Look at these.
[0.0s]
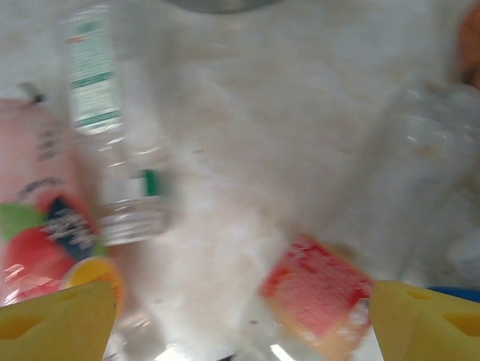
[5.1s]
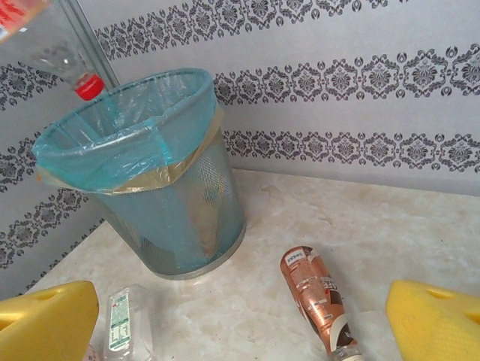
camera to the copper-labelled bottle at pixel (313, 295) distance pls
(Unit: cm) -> Measured from the camera, the copper-labelled bottle at pixel (313, 295) is 36.5 cm away.
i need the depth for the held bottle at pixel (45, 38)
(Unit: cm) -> The held bottle at pixel (45, 38) lies at roughly 22.9 cm from the camera.
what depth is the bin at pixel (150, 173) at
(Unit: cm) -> The bin at pixel (150, 173) sits 36.1 cm from the camera.
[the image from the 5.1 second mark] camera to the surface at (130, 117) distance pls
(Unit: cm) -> The surface at (130, 117) has a depth from the camera of 53.1 cm.
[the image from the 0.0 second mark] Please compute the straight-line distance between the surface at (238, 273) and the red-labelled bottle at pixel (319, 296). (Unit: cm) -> The red-labelled bottle at pixel (319, 296) lies at a distance from the surface at (238, 273) of about 7.9 cm.
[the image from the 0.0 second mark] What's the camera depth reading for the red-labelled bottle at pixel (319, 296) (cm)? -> By my estimate, the red-labelled bottle at pixel (319, 296) is 14.5 cm from the camera.
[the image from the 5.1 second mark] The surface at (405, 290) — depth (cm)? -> The depth of the surface at (405, 290) is 8.5 cm.
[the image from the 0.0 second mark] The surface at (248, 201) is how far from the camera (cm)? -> The distance from the camera to the surface at (248, 201) is 22.1 cm.
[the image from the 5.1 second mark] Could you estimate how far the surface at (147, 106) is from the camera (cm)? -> From the lens, the surface at (147, 106) is about 52.9 cm away.
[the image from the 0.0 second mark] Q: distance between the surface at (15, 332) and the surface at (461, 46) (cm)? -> The direct distance between the surface at (15, 332) and the surface at (461, 46) works out to 25.7 cm.
